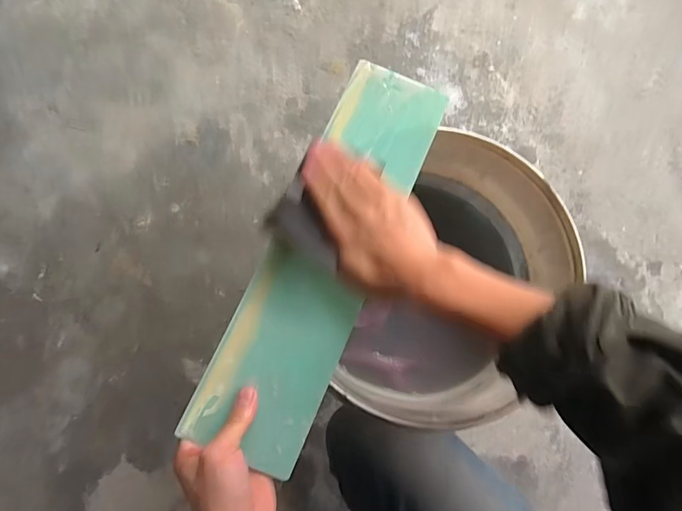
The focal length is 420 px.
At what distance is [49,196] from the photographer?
774 millimetres

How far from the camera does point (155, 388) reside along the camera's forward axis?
2.339ft

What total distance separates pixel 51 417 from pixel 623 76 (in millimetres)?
1238

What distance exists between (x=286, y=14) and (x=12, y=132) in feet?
1.838

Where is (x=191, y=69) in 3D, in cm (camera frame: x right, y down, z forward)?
(-28.9, -36.1, 82.5)

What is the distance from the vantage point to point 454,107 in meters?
0.830

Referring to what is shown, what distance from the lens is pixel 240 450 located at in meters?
0.341

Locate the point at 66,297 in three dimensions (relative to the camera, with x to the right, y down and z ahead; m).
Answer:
(-0.474, 0.074, 0.746)

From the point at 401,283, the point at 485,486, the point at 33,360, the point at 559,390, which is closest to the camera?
the point at 559,390

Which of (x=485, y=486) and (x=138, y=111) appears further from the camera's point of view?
(x=138, y=111)

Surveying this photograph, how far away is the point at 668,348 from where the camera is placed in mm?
254

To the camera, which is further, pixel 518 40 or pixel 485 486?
pixel 518 40

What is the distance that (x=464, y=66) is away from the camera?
836 millimetres

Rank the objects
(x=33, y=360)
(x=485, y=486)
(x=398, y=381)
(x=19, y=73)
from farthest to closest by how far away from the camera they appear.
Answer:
1. (x=19, y=73)
2. (x=33, y=360)
3. (x=398, y=381)
4. (x=485, y=486)

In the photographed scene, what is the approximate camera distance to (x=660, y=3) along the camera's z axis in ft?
2.862

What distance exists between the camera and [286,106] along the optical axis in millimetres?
818

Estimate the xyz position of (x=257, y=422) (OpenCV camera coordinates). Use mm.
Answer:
(-72, 146, 366)

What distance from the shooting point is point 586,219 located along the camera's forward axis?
799mm

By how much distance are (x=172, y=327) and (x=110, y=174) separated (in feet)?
1.008

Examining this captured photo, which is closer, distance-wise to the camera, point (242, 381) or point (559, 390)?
point (559, 390)

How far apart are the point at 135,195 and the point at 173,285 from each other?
18.5 cm

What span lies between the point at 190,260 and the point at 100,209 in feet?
0.621

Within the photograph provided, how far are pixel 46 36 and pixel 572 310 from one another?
1002 mm
